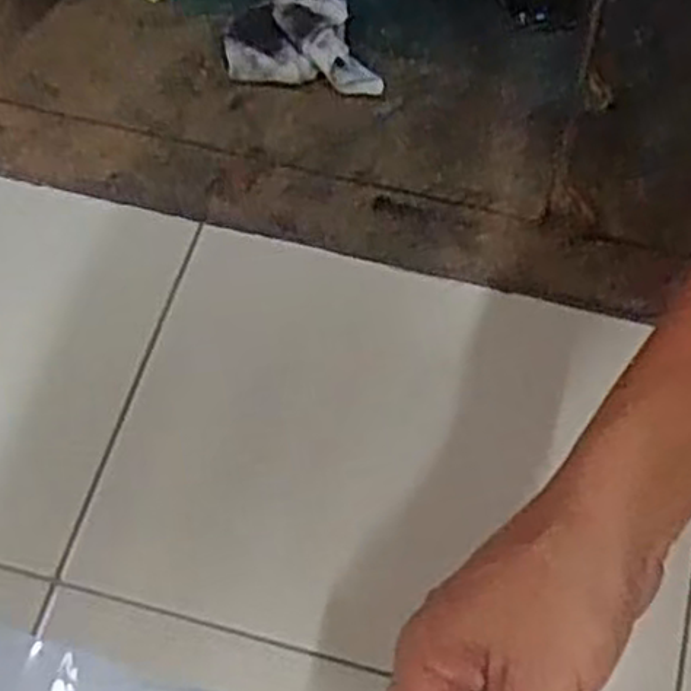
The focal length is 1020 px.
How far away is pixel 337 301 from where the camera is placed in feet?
1.900

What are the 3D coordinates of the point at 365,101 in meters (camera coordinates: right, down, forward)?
(0.012, -0.148, 0.615)

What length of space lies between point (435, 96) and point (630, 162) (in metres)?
0.124

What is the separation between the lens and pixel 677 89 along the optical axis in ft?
1.969

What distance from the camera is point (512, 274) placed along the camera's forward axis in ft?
1.875

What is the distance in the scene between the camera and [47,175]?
24.36 inches

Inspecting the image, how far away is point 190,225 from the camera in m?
0.595

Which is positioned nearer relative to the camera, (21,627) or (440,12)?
(21,627)

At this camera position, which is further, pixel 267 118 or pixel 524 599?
pixel 267 118

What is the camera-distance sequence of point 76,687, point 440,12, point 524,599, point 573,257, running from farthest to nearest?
1. point 440,12
2. point 573,257
3. point 76,687
4. point 524,599

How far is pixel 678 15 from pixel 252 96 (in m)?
0.264

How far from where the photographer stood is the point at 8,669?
0.495 m

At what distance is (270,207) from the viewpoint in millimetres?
597

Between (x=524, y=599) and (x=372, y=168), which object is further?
(x=372, y=168)

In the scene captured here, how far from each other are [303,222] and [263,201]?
0.092ft

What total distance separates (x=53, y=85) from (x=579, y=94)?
0.324m

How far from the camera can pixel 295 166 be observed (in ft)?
1.976

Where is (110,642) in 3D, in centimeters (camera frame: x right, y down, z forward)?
(-11.1, 14.0, 49.7)

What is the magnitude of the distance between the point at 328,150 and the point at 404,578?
252mm

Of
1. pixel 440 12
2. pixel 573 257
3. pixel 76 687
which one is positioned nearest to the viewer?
pixel 76 687

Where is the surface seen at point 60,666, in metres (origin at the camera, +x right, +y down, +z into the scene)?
(-0.133, 0.150, 0.492)

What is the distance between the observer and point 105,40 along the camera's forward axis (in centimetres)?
64.9

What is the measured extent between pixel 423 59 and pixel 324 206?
0.119m
